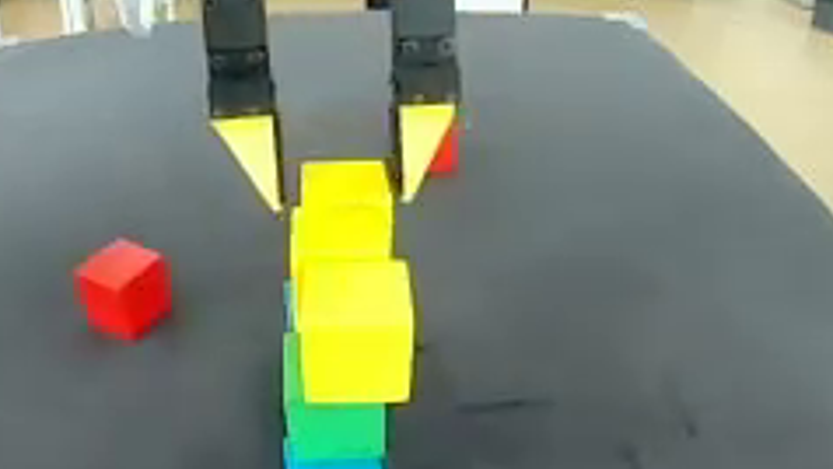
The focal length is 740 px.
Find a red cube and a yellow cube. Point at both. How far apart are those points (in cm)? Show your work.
Red cube: at (120, 281), depth ≈ 30.5 cm
Yellow cube: at (355, 306), depth ≈ 20.1 cm
Offset across the image ≈ 11.1 cm
Depth offset = 30.5 - 20.1 = 10.4 cm
Total distance = √(offset across the image² + depth offset²) = √(11.1² + 10.4²) = 15.2 cm
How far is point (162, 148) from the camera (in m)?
0.461
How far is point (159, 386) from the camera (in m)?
0.299
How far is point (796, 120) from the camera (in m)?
2.438
